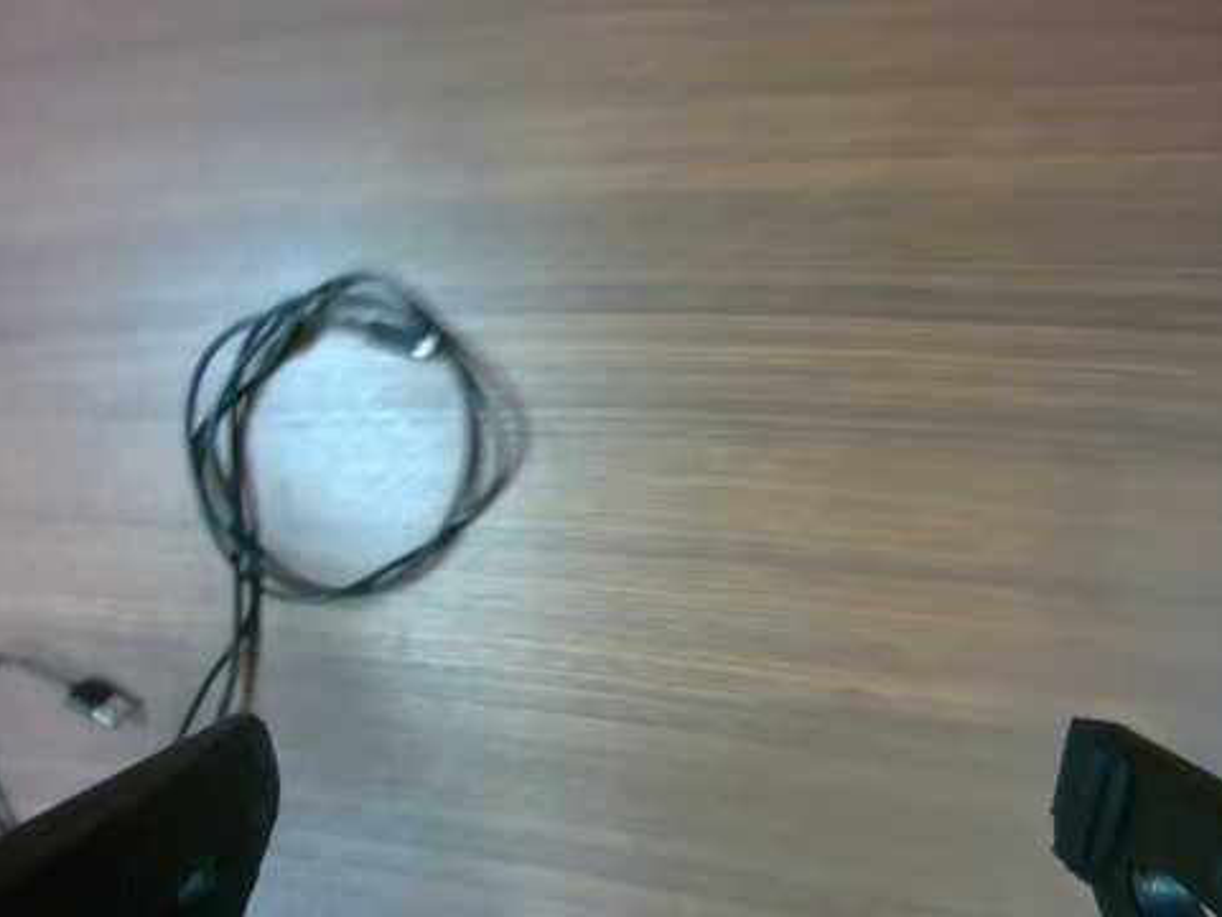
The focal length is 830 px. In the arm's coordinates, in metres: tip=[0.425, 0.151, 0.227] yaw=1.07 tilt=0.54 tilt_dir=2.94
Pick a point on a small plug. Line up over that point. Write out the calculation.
Small plug: pixel (95, 696)
Going straight down, the gripper lands at: (784, 598)
Gap right in the picture ≈ -0.319 m
Gap up in the picture ≈ -0.054 m
Picture right, in the arm's axes = (cos(yaw), sin(yaw)) = (cos(1.07), sin(1.07)) = (0.480, 0.877)
Picture up, in the arm's axes = (-sin(yaw), cos(yaw)) = (-0.877, 0.480)
Move = gap right · picture right + gap up · picture up = -0.319 · (0.480, 0.877) + (-0.054) · (-0.877, 0.480) = (-0.106, -0.306) m
Target = tip + move = (0.425, 0.151) + (-0.106, -0.306) = (0.319, -0.155) m
Distance to move = √((-0.106)² + (-0.306)²) = 0.324 m
Lined up to begin with (within 0.02 m)? 0.324 ≥ 0.02, so no
